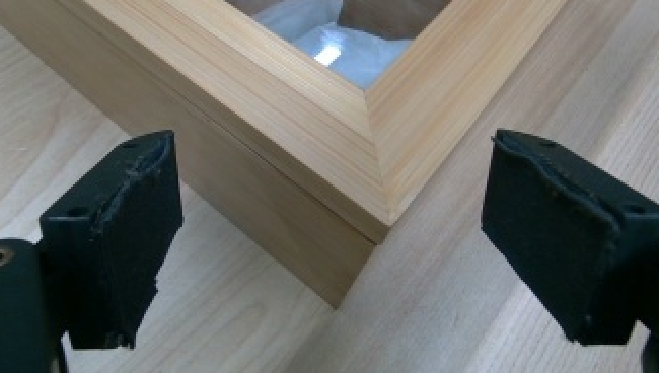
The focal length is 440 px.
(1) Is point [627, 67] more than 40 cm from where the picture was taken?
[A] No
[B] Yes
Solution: A
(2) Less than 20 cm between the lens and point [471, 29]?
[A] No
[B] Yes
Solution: B
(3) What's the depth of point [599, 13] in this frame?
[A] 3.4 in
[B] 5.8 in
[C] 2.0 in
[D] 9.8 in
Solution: D
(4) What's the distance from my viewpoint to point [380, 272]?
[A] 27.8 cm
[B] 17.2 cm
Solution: B
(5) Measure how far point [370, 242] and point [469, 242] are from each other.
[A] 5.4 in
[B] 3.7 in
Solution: B
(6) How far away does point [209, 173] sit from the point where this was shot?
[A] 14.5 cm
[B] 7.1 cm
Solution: A
